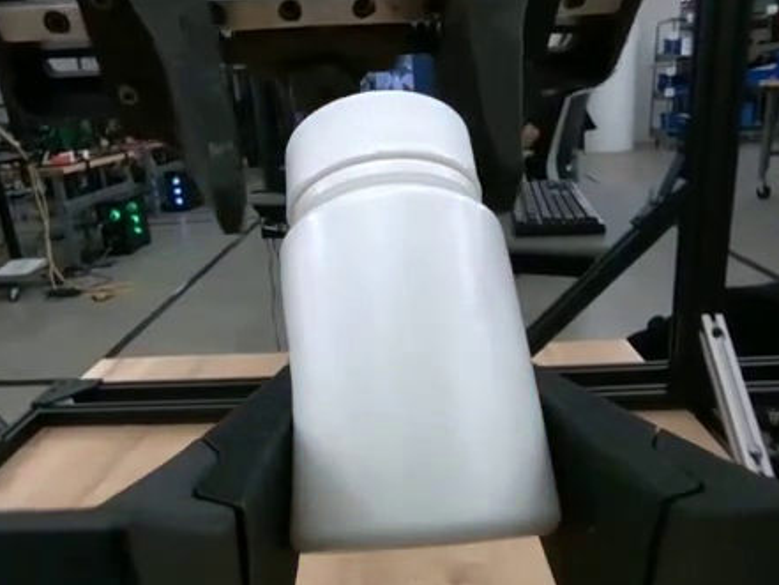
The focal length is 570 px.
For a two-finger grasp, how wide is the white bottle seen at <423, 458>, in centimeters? Approximately 3.4cm
